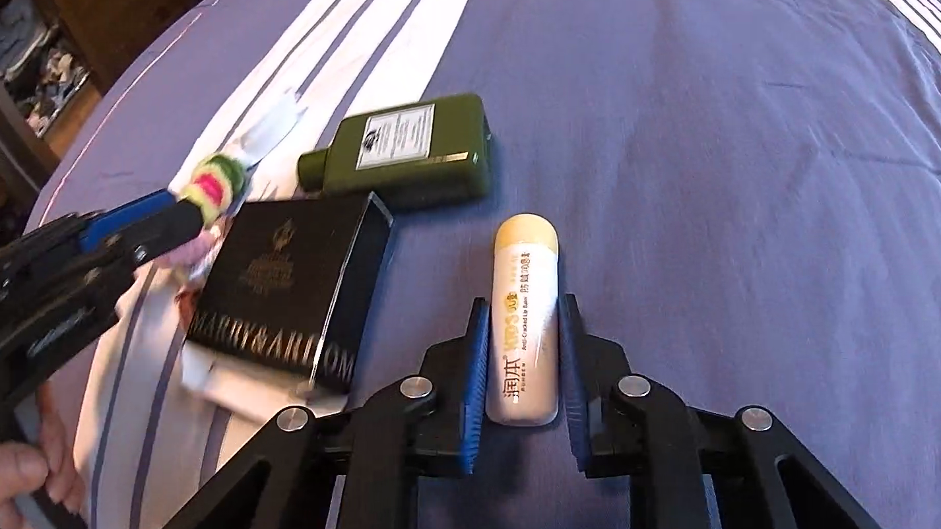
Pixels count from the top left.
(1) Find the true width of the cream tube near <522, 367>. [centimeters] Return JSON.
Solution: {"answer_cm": 1.8}
